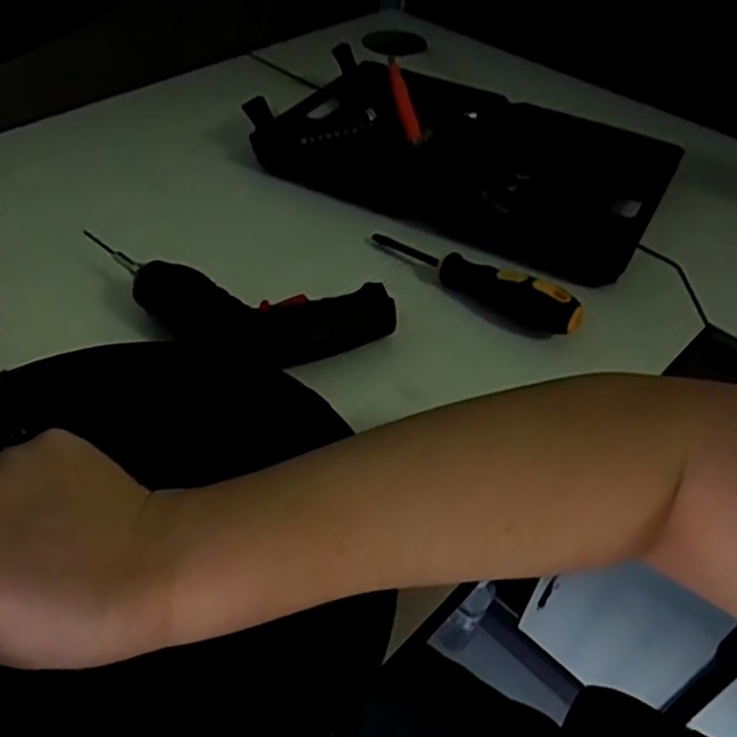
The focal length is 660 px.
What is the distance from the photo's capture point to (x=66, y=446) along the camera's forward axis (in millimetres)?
243

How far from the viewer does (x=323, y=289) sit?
0.501 meters

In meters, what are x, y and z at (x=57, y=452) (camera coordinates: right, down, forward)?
(-0.113, 0.031, 0.238)

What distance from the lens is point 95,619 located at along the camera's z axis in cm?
21.3

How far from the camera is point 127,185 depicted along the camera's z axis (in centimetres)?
60.0

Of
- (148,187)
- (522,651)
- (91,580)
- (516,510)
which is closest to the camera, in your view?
(91,580)

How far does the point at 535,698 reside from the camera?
1.014m

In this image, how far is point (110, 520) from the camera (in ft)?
0.747

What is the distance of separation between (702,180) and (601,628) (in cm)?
58.8

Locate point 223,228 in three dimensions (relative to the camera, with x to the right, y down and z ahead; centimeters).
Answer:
(-12.2, -11.8, 55.1)

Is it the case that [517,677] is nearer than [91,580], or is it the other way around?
[91,580]

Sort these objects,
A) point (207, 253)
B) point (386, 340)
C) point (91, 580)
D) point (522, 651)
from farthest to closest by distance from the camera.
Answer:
point (522, 651), point (207, 253), point (386, 340), point (91, 580)

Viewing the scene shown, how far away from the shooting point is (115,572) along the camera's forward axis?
0.715ft

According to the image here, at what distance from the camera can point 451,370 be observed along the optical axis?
17.22 inches

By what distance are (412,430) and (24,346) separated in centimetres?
29.0

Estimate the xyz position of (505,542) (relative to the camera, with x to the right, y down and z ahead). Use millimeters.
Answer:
(51, 65, 245)

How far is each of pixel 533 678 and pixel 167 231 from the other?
864 millimetres

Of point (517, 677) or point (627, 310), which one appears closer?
point (627, 310)

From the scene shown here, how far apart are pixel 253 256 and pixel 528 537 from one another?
0.359 meters

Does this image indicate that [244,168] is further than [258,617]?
Yes

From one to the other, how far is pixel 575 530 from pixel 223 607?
13.4 centimetres

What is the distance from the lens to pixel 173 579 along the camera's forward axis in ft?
0.730

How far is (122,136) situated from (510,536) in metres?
0.621
